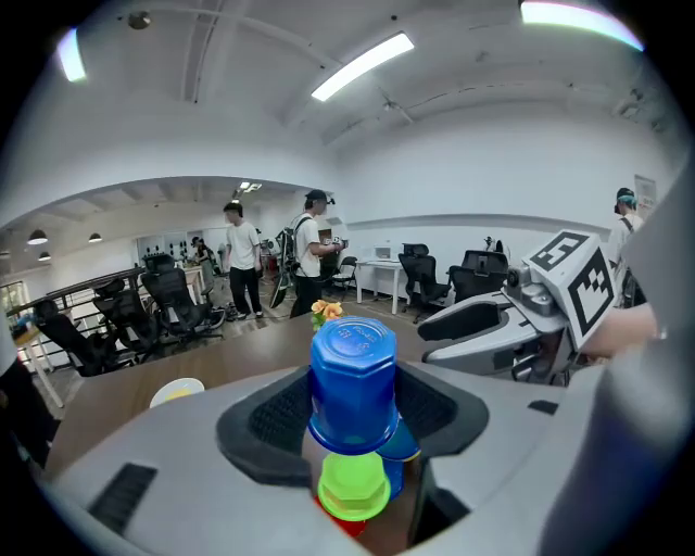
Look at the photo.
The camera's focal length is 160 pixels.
**Question:** distance point (456,312) and the blue cup @ (353,380)
Tell me briefly.
**Answer:** Looks like 0.16 m.

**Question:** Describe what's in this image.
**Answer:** A gripper holds a blue cup above a green one at a brown table, with a second gripper to the right and people and black office chairs in a white-walled room behind.

**Question:** Which is closer to the camera if you compare the blue cup @ (353,380) and point (337,275)? Answer in a sentence.
**Answer:** The blue cup @ (353,380) is nearer the lens.

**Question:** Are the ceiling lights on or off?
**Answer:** The ceiling lights are on.

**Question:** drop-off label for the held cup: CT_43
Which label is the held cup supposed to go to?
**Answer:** The held cup should go to CT_43.

